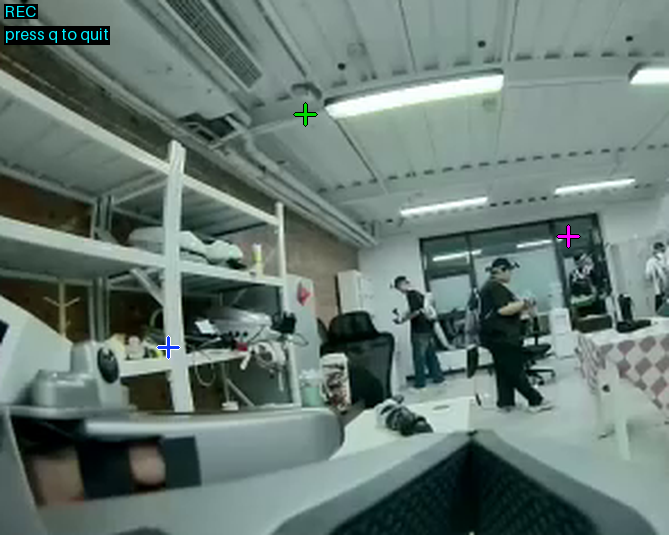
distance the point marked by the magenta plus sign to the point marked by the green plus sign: 4.10 meters
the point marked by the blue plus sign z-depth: 1.51 meters
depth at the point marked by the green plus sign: 2.64 meters
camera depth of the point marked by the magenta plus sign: 4.27 meters
